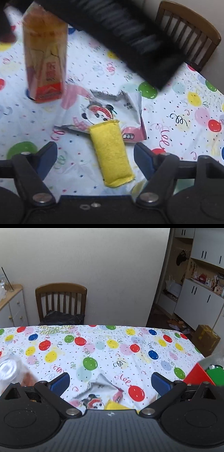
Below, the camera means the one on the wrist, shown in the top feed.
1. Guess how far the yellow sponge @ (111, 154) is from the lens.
Its depth is about 23.1 centimetres.
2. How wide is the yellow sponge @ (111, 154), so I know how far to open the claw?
Best guess: 4.0 centimetres.
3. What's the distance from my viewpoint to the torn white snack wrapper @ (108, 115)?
Close to 27.5 centimetres.
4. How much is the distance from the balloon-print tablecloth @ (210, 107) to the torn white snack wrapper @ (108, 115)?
~27.0 centimetres
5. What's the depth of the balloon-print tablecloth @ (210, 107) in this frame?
Maybe 37.0 centimetres.
